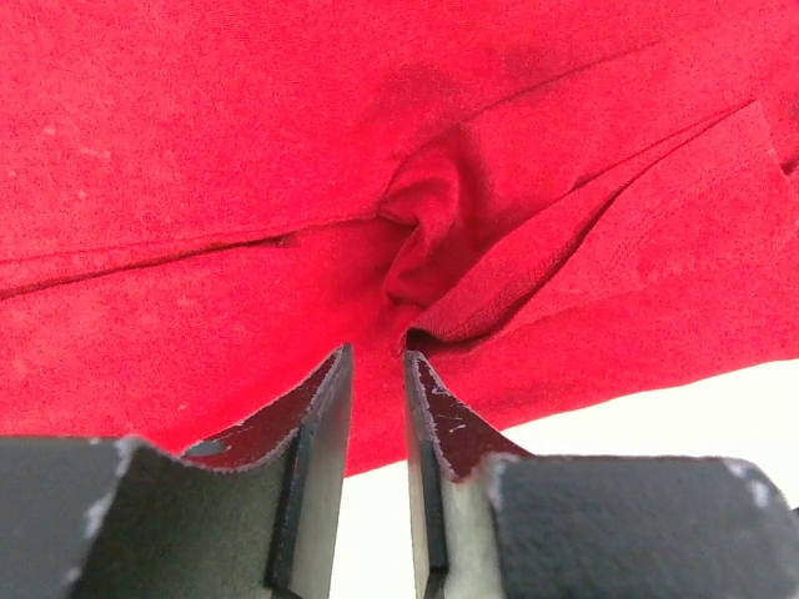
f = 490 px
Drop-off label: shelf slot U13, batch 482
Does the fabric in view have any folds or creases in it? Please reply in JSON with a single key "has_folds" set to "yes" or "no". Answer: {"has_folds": "yes"}
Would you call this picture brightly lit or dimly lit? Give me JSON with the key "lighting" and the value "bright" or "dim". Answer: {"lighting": "bright"}
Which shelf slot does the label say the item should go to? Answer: The label says it should go to shelf slot U13.
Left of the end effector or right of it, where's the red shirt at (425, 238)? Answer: right
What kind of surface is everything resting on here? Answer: It is resting on a plain white surface.
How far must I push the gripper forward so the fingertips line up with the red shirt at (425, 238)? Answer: 4 cm
